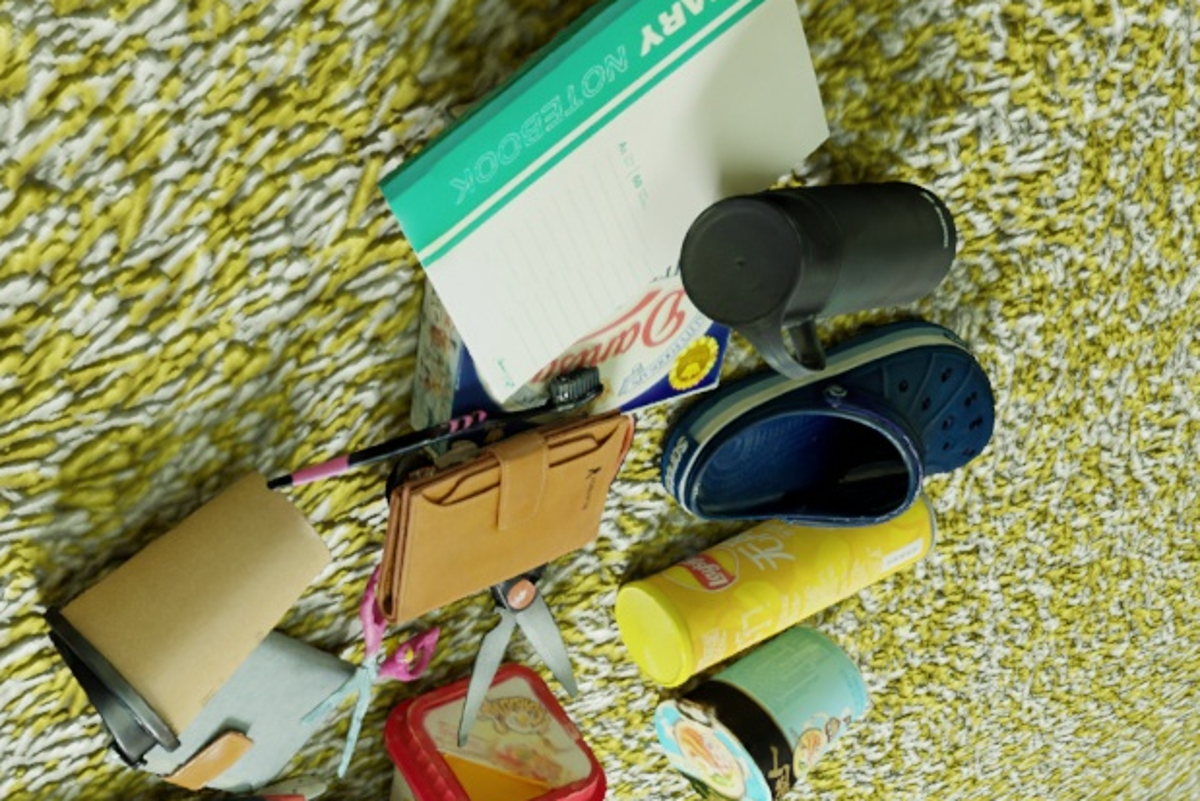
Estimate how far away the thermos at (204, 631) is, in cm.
87.0
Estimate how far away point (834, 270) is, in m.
0.866
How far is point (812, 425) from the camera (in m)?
1.033
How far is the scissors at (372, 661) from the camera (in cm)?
100.1
